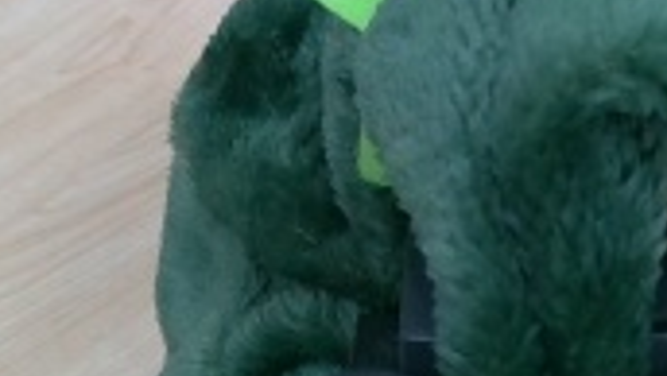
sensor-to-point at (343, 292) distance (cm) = 10.8
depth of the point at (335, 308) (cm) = 10.9
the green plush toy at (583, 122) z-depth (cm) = 6.9
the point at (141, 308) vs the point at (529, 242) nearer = point at (529, 242)
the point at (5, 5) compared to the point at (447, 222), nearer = point at (447, 222)
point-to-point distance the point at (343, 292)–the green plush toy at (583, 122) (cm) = 4.8
